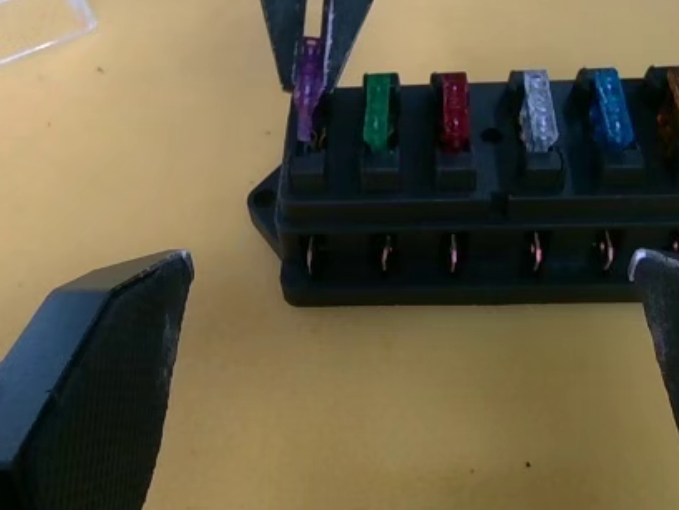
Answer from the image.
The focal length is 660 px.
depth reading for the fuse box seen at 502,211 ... 136 millimeters
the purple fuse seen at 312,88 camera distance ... 135 millimeters
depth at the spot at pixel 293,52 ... 134 millimeters
